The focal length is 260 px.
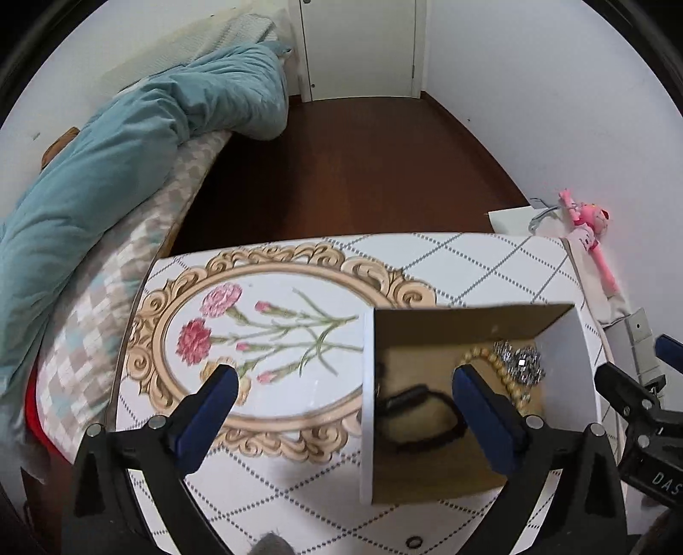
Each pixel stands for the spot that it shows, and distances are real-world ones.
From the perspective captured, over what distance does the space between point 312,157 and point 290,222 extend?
447 millimetres

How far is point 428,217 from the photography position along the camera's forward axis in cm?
89.6

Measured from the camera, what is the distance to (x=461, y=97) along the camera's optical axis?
1.087 m

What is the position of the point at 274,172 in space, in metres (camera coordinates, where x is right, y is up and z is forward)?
(-0.317, 0.536, 1.087)

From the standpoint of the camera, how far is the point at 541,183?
71.3cm

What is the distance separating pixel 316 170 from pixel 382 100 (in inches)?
42.79

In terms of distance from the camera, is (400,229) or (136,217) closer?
(136,217)

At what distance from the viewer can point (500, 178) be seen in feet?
3.178

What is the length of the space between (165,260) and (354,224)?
0.686 metres

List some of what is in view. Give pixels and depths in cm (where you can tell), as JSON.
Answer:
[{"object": "open cardboard box", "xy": [442, 473], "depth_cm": 15.8}, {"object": "black band", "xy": [421, 416]}, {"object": "gold bead strand", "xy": [510, 380]}, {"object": "patterned tablecloth", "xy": [470, 261], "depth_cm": 26.0}]

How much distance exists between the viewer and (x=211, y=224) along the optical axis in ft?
3.077

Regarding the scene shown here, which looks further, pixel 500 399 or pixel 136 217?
pixel 136 217

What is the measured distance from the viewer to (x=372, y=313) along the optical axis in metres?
0.157

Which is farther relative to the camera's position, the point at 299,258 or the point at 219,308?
the point at 299,258

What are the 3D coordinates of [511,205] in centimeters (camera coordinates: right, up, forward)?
(72.0, 36.4, 92.7)

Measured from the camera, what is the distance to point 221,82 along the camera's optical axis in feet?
1.403

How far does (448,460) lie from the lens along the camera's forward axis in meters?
0.163

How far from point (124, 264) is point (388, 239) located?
1.172 ft
